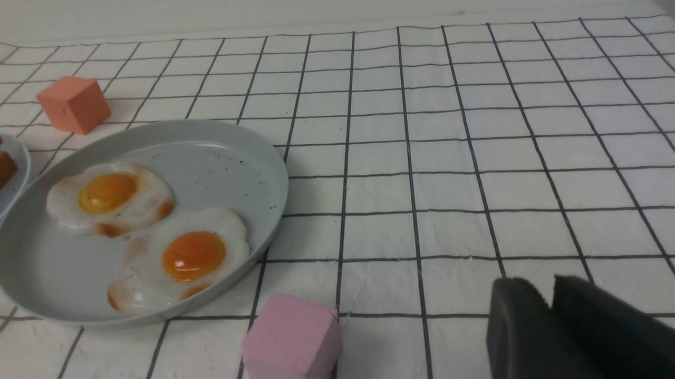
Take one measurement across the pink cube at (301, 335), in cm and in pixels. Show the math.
True size ≈ 4.6 cm
Edges: (246, 335), (340, 335)
Apparent size = 340 - 246 = 94 px
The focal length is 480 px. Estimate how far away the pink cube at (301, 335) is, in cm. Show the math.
Depth = focal length × true size / apparent size = 480 × 4.6 / 94 = 23.5 cm
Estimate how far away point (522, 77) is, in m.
0.430
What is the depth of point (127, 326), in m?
0.261
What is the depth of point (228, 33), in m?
0.537
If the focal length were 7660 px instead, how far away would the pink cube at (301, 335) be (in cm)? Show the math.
Depth = focal length × true size / apparent size = 7660 × 4.6 / 94 = 374.9 cm
